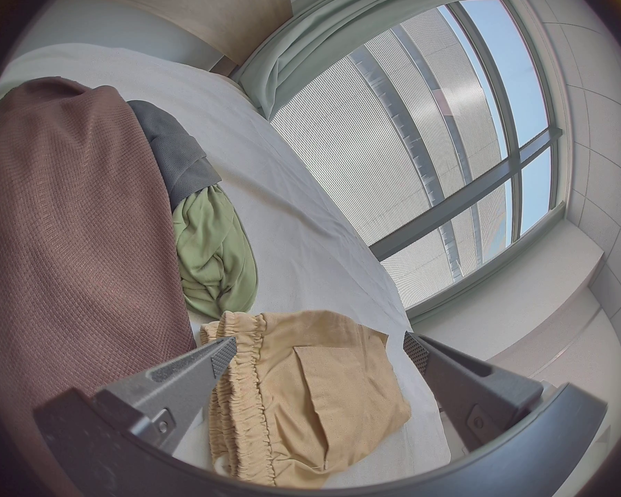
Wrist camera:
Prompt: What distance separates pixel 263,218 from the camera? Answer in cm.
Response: Roughly 30.5 cm.

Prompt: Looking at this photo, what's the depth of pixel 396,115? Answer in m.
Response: Estimated at 0.877 m.

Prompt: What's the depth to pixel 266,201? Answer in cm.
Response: It's roughly 34.2 cm from the lens.

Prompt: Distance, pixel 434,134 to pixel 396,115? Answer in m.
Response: Roughly 0.323 m in a straight line.

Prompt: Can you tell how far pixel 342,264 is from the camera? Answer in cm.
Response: The depth is 54.0 cm.

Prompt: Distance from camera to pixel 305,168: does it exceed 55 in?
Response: Nope

